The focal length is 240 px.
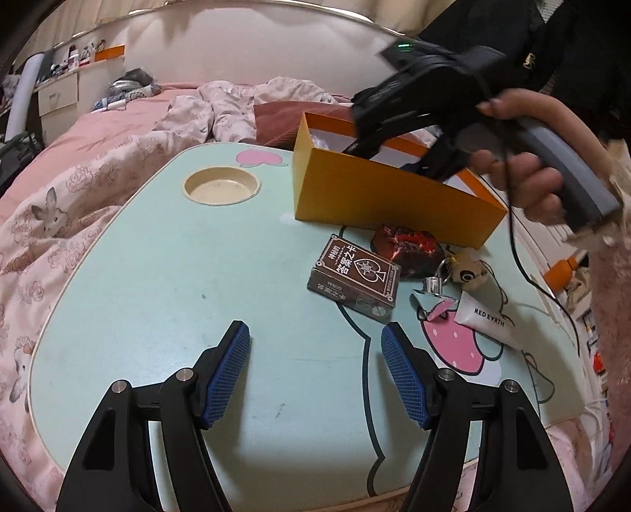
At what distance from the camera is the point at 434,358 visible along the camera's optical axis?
140 mm

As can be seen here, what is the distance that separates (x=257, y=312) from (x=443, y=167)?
0.201m

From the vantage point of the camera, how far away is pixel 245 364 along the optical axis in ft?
0.371

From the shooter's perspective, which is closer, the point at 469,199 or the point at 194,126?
the point at 469,199

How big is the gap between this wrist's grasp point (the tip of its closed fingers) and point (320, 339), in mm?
10

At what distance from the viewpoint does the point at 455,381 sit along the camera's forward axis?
6.7 centimetres

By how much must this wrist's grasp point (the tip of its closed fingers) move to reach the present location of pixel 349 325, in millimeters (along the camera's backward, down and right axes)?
(-15, 3, 22)

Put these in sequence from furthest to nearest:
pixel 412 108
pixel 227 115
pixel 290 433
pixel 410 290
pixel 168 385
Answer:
pixel 227 115 → pixel 410 290 → pixel 412 108 → pixel 290 433 → pixel 168 385

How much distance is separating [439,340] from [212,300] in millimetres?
155

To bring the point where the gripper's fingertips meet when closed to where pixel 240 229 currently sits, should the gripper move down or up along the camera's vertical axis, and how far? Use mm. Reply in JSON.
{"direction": "up", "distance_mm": 61}

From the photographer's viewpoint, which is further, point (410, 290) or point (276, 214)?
point (276, 214)

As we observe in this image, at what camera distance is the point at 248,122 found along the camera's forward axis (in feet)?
1.713

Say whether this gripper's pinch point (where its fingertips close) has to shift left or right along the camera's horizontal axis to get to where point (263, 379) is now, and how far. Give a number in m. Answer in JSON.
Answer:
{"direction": "left", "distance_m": 0.025}

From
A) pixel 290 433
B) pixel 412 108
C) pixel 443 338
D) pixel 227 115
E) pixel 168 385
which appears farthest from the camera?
pixel 227 115

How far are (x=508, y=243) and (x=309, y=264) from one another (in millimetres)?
372

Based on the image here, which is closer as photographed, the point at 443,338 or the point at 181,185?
the point at 443,338

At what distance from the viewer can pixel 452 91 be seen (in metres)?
0.104

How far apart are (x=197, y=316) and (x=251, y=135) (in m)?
0.442

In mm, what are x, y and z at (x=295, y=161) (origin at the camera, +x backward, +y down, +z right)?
(-234, -106, -19)

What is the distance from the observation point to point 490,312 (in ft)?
0.537

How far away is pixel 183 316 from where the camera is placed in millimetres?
121

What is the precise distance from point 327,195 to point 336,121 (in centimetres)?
12.8

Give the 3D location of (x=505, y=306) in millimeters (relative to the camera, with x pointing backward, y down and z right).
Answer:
(-201, 46, 208)

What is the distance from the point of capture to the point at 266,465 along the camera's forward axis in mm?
80

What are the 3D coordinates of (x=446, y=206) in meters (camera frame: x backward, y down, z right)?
(-0.196, -0.053, 0.122)

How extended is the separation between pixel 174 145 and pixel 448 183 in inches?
18.89

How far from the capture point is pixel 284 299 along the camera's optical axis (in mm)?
148
